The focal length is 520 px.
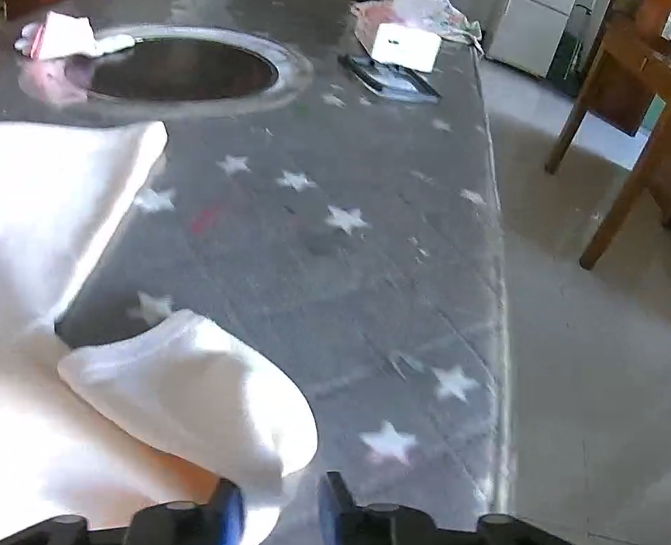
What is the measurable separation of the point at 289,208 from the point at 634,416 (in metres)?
1.386

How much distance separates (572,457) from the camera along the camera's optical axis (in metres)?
1.130

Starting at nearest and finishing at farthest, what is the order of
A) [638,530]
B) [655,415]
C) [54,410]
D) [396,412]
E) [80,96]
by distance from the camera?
[54,410], [396,412], [80,96], [638,530], [655,415]

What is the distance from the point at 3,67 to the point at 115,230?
1.193 ft

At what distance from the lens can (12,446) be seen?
0.164 meters

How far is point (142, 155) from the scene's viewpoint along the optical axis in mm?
327

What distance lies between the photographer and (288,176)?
362 mm

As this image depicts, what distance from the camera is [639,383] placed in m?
1.384

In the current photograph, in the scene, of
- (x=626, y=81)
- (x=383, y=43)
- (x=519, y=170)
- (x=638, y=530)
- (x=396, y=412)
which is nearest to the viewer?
(x=396, y=412)

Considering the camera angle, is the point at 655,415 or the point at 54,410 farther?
the point at 655,415

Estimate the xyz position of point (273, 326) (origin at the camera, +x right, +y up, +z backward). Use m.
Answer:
(-0.030, -0.027, -0.251)

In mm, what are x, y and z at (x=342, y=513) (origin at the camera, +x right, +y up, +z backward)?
(2, -46, -91)

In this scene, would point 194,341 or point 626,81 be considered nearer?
point 194,341

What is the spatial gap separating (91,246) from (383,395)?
0.567ft

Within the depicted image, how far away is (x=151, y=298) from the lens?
0.247m

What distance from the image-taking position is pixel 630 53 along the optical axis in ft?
5.277

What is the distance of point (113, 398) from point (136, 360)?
1.8cm

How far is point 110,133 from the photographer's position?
0.351 m

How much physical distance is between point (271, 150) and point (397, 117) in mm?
166

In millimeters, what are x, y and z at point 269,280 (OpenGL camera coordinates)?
(-35, -4, -276)

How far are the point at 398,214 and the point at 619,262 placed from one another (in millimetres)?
1875

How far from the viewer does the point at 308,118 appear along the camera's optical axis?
0.446 metres

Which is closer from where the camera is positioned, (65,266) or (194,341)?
(194,341)
